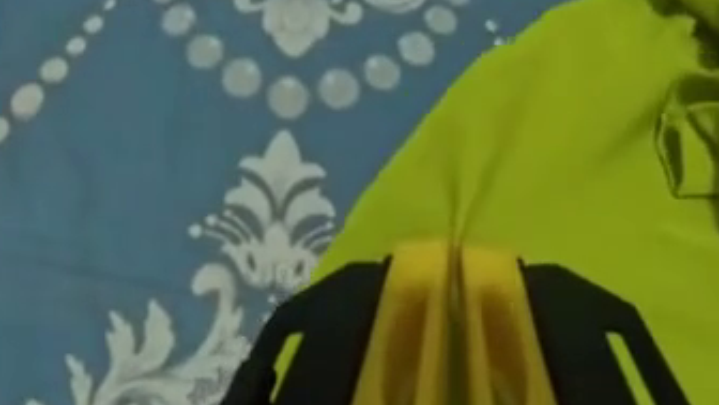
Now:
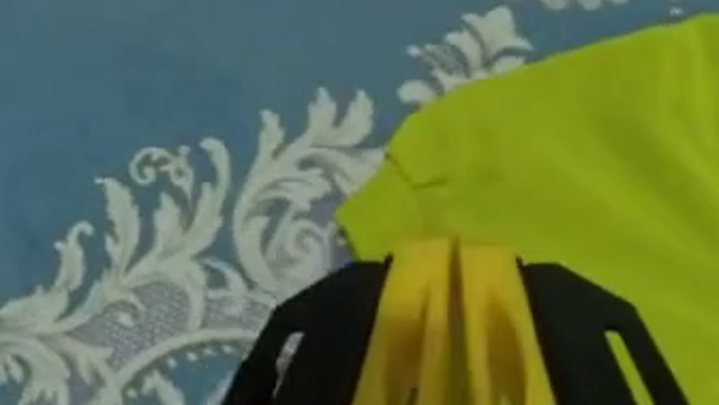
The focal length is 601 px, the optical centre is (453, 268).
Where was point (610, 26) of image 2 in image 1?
[426, 94]
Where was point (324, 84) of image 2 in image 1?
[115, 307]
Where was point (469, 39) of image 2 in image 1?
[252, 190]
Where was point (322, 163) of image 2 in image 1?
[136, 398]
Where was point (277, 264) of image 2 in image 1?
out of view
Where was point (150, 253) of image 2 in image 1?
out of view
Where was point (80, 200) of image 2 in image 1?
out of view
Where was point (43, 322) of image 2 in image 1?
out of view
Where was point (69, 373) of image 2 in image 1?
out of view
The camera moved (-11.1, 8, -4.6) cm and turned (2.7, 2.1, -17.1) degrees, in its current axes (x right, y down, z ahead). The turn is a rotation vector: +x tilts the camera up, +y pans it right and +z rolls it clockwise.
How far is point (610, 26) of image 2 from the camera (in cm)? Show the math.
Same point in image 1: (426, 94)
Lens distortion: too large to triangulate
Depth ~ 37.6 cm
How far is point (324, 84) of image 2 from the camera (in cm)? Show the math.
Same point in image 1: (115, 307)
Lens distortion: too large to triangulate
Depth ~ 31.7 cm
